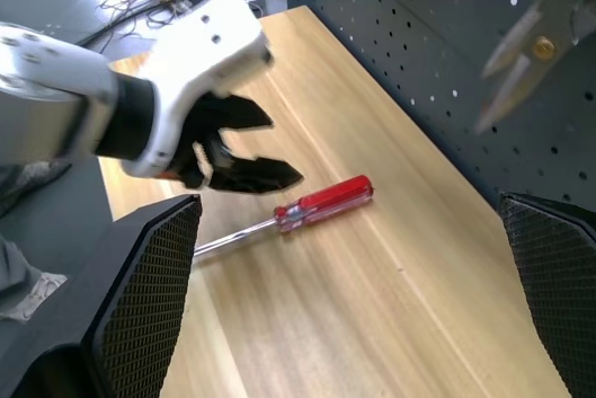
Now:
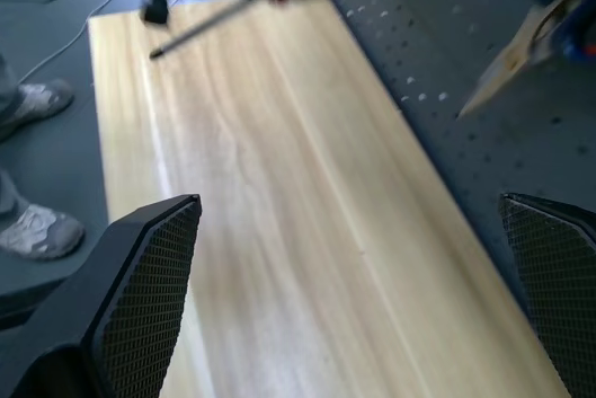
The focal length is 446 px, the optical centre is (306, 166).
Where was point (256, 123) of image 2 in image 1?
[265, 151]
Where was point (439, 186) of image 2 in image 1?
[467, 187]
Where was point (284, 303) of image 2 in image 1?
[327, 338]
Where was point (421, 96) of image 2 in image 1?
[432, 98]
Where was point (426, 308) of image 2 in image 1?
[480, 319]
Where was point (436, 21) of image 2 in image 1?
[436, 18]
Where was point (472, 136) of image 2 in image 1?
[495, 129]
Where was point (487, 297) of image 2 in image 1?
hidden
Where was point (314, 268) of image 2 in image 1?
[353, 294]
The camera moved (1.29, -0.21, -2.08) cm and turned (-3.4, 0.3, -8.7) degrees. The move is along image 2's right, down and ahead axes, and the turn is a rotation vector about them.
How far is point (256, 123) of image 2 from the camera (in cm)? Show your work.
Same point in image 1: (265, 151)
Lens distortion: small
With the camera's turn undone = (265, 151) rotated by (3.4, -0.3, 8.7) degrees = (267, 118)
Shift in x = 267 - 256 = 11 px
Pixels from centre = 267 - 306 = -39 px
Depth = (focal length * move right - pixels from centre * move ahead) / shift = (446 * 1.29 - (-39) * (-2.08)) / 11 = (575.34 - 81.12) / 11 = 494.22 / 11 = 44.9 cm
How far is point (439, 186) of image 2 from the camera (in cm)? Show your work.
Same point in image 1: (467, 187)
Lens distortion: small
With the camera's turn undone = (467, 187) rotated by (3.4, -0.3, 8.7) degrees = (461, 184)
Shift in x = 461 - 439 = 22 px
Pixels from centre = 461 - 306 = 155 px
Depth = (focal length * move right - pixels from centre * move ahead) / shift = (446 * 1.29 - 155 * (-2.08)) / 22 = (575.34 - (-322.4)) / 22 = 897.74 / 22 = 40.8 cm
